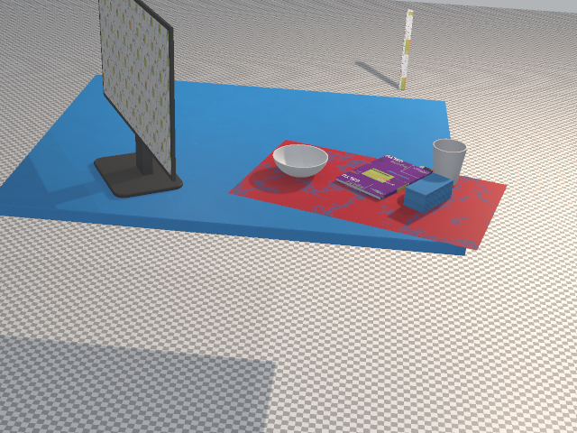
Operator: Depth estimate for point (x=189, y=95), please. A rough figure will do. Don't use digits.
Robot: two hundred seventy-three centimetres
Operator: Depth estimate for the block at (x=428, y=192), please. A rough figure will do. Don't use digits.
Robot: two hundred twelve centimetres
Operator: Depth estimate for the bowl at (x=300, y=160), please. A rough figure will do. Don't use digits.
Robot: two hundred thirty-three centimetres
Operator: Depth estimate for the cup at (x=448, y=158), please. A rough figure will do. Don't use digits.
Robot: two hundred twenty-one centimetres
